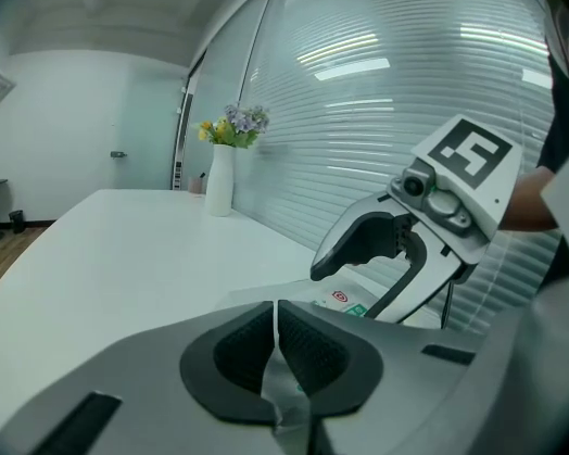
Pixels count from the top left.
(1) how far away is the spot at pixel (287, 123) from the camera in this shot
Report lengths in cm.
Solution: I'd estimate 49.2 cm.
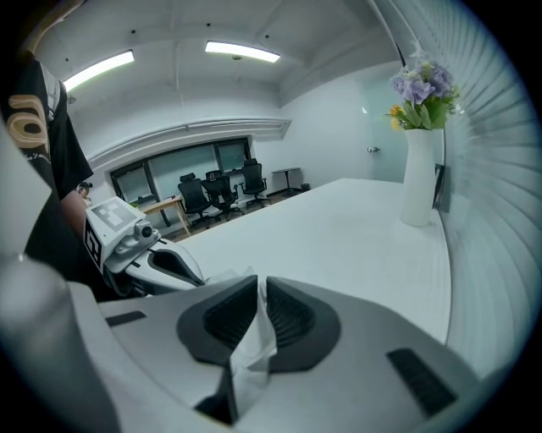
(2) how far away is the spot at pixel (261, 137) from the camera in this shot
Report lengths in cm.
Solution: I'd estimate 328.3 cm.
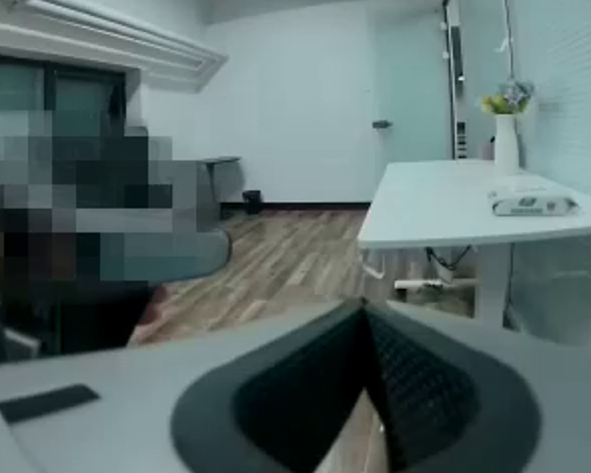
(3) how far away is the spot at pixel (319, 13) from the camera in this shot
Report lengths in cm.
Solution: I'd estimate 309.9 cm.
